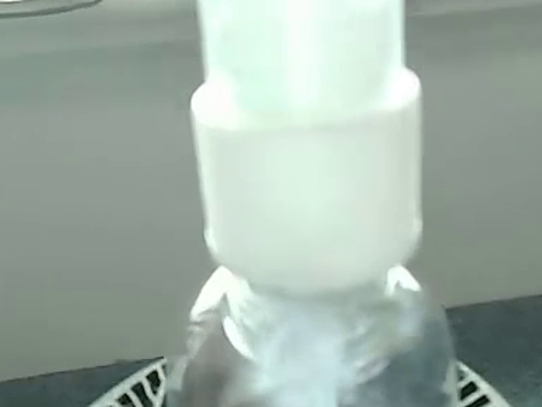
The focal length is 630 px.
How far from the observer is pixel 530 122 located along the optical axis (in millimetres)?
467

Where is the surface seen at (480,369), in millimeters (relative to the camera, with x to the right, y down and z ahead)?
(150, 119, 452)

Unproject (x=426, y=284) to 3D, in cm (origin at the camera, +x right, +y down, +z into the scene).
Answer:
(12.7, 6.6, 51.6)

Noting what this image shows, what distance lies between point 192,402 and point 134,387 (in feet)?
0.04

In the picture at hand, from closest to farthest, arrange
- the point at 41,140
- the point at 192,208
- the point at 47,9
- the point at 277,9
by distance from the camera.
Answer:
the point at 277,9, the point at 47,9, the point at 41,140, the point at 192,208

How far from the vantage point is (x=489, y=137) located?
0.47 meters

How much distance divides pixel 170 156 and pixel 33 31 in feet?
0.37

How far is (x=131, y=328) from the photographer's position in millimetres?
482

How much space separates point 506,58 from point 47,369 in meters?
0.40

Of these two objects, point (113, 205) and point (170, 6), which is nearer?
point (170, 6)

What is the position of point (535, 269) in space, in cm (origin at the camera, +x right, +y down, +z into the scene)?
(21.8, 5.4, 52.7)

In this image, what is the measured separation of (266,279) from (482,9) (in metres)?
0.36

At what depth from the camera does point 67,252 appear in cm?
44.9

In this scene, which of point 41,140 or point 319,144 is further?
point 41,140

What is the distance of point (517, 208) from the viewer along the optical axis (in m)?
0.50

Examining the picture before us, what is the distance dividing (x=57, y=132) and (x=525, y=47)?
1.034ft

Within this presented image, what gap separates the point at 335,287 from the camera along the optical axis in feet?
0.30

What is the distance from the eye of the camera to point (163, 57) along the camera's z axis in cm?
40.6

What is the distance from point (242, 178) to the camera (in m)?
0.09

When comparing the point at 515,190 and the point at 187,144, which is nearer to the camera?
the point at 187,144

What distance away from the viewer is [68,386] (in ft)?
1.52

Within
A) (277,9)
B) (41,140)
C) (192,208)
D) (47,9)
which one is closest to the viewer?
(277,9)

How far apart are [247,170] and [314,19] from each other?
20mm
